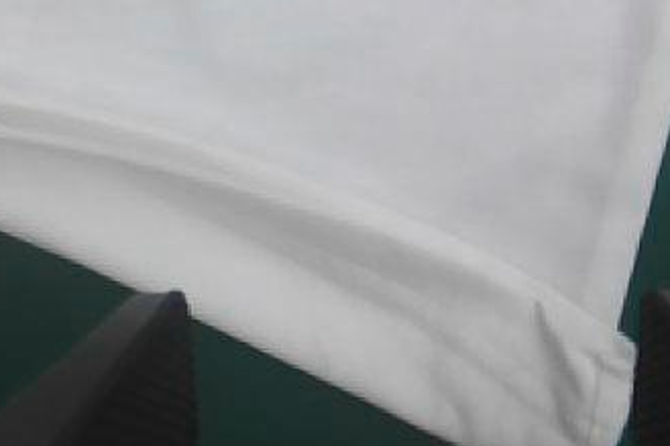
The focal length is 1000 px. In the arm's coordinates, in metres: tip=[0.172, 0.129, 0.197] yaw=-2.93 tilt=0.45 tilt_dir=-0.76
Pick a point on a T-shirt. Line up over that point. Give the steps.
T-shirt: pixel (571, 402)
Spot straight below the gripper: (530, 238)
Offset right in the picture: about 0.010 m
Offset up in the picture: about -0.038 m
Picture right, in the arm's axes = (cos(yaw), sin(yaw)) = (cos(-2.93), sin(-2.93)) = (-0.978, -0.210)
Picture up, in the arm's axes = (-sin(yaw), cos(yaw)) = (0.210, -0.978)
Move = offset right * picture right + offset up * picture up = 0.010 * (-0.978, -0.210) + (-0.038) * (0.210, -0.978) = (-0.018, 0.035) m
Target = tip + move = (0.172, 0.129) + (-0.018, 0.035) = (0.154, 0.164) m
Distance to move = sqrt((-0.018)^2 + 0.035^2) = 0.039 m
Lined up before moving (within 0.02 m)? 0.039 >= 0.02, so no
